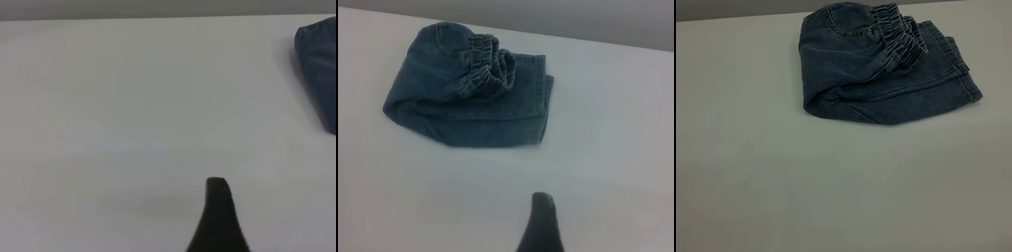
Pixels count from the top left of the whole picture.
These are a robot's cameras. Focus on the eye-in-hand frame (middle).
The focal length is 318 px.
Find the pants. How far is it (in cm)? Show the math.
Location: (469, 115)
Endpoints: (403, 63), (547, 120)
Size in the image = √((547 − 403)² + (120 − 63)²) = 155 px
Physical size ≈ 29.6 cm
Depth = focal length × physical size / size in the image = 318 × 29.6 / 155 = 60.7 cm
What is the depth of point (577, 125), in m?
0.591
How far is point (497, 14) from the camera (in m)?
0.840
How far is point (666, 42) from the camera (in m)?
0.795
